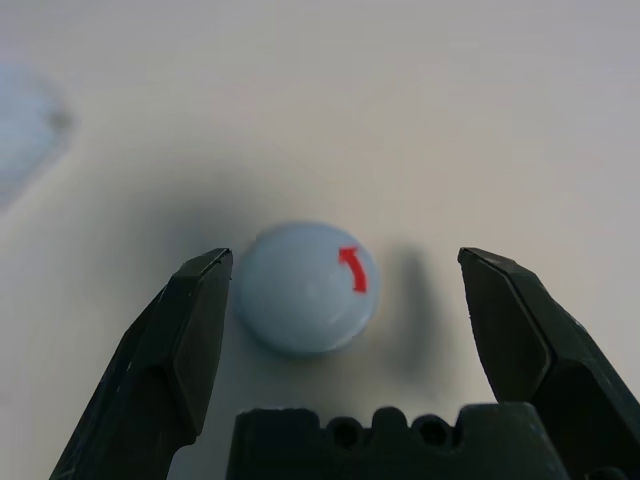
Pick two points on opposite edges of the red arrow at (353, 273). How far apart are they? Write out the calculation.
Actual size ~ 1.8 cm
Edges: (345, 248), (360, 292)
Size in the image = sqrt((360 - 345)**2 + (292 - 248)**2) = 46 px
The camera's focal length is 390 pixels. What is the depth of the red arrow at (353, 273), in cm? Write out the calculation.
Depth = focal length * actual size / size in the image = 390 * 1.8 / 46 = 15.3 cm
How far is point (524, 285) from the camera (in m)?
0.09
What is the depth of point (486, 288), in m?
0.11
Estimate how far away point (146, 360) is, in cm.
7.8
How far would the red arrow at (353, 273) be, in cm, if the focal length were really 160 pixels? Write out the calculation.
Depth = focal length * actual size / size in the image = 160 * 1.8 / 46 = 6.3 cm
